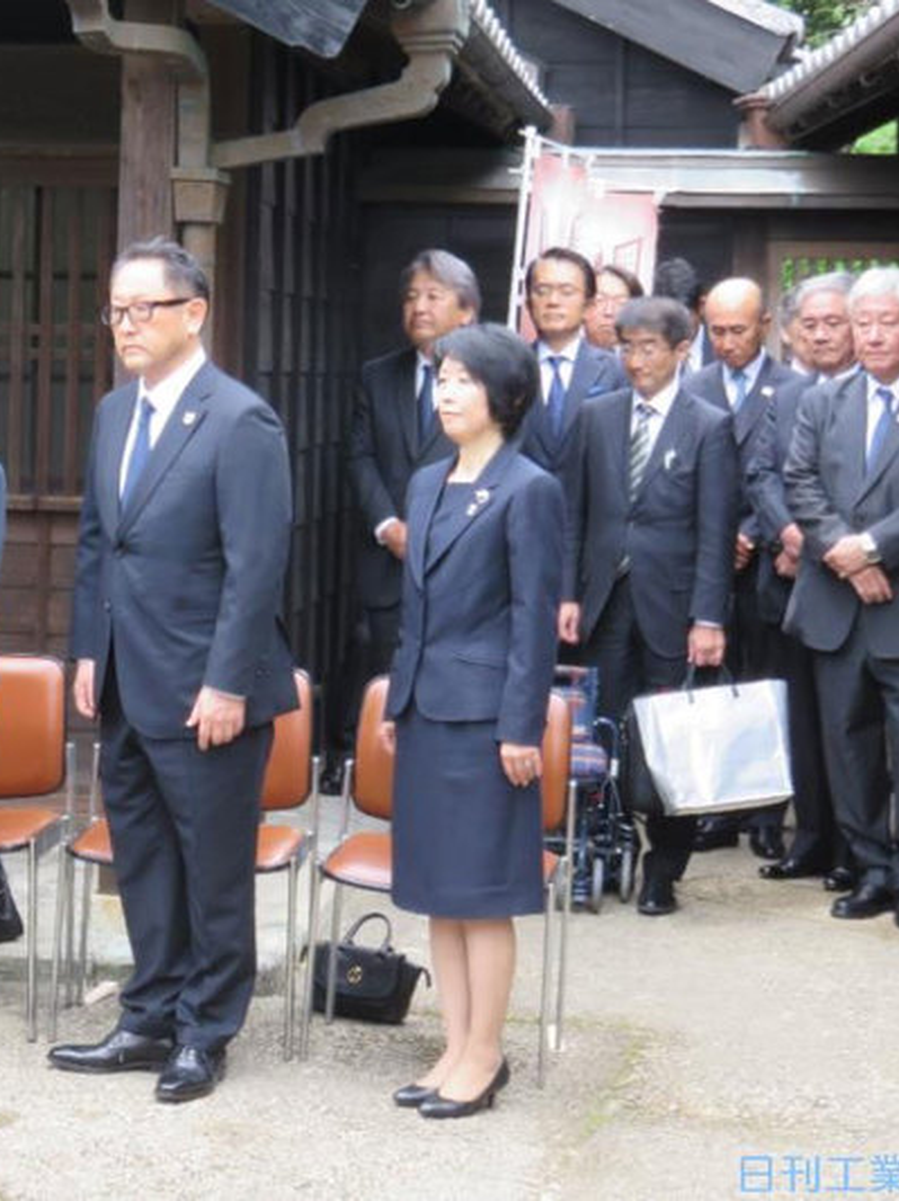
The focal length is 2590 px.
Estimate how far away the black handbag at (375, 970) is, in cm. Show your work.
Opposite edges: (312, 969), (425, 969)
Physical size ≈ 29.5 cm
Size in pixels = 425 - 312 = 113 px
Distance = focal length × physical size / size in pixels = 2590 × 29.5 / 113 = 676.2 cm
